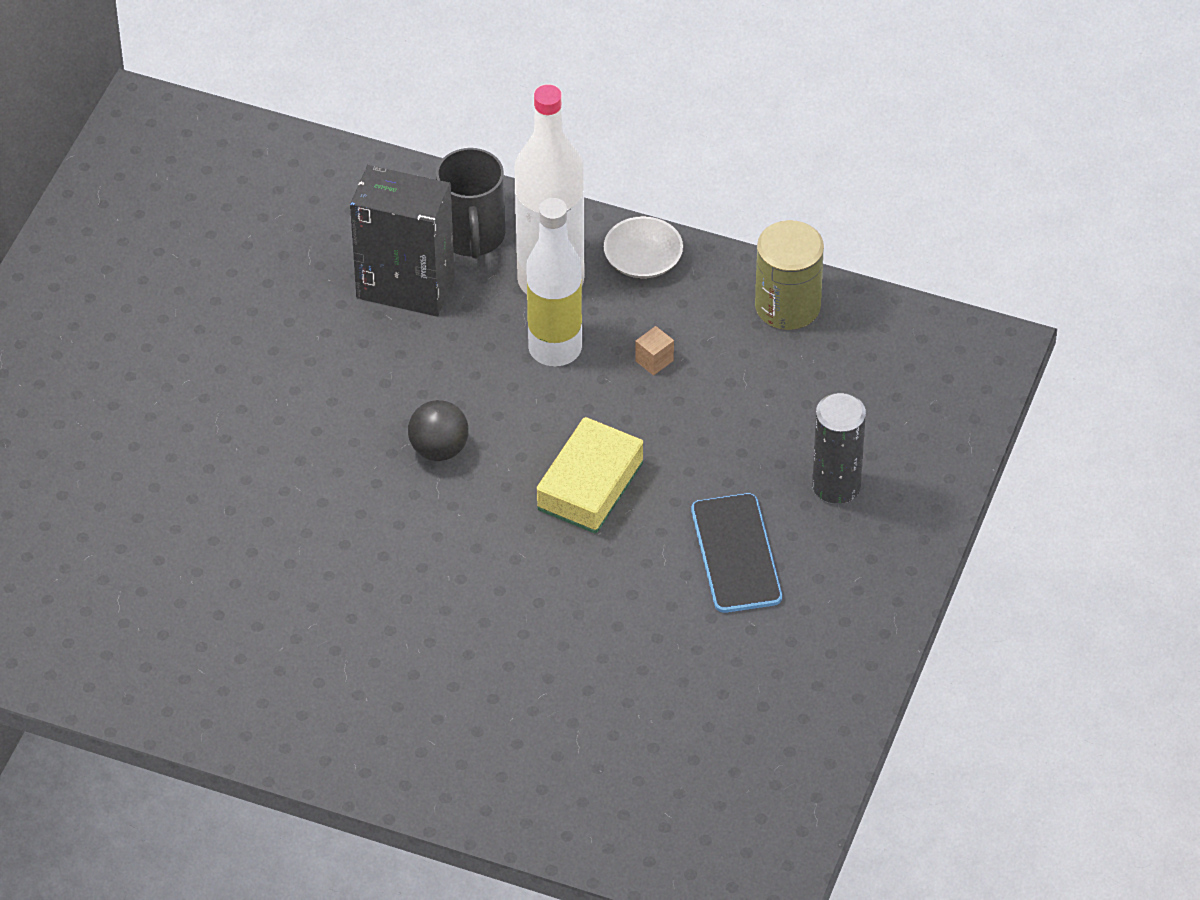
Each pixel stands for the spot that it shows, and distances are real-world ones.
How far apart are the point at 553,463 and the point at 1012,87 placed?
1.67 meters

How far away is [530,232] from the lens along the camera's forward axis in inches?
199.38

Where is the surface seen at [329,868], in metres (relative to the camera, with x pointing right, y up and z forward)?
(-0.331, -0.513, 5.582)

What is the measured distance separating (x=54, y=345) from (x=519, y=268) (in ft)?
1.74

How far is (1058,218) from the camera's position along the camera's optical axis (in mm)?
6246

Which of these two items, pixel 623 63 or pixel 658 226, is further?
pixel 623 63

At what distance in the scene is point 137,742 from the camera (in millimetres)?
4768

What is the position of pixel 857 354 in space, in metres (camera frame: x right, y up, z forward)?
(0.288, 0.107, 5.097)

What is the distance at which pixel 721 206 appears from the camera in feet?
20.54

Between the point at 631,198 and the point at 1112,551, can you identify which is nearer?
the point at 1112,551

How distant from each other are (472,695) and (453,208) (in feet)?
2.05

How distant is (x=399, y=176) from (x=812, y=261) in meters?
0.47

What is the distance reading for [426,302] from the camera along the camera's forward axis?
511.9 centimetres

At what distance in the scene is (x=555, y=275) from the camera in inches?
195.82

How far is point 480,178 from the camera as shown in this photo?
5194 mm

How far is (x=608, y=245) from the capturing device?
16.980 feet
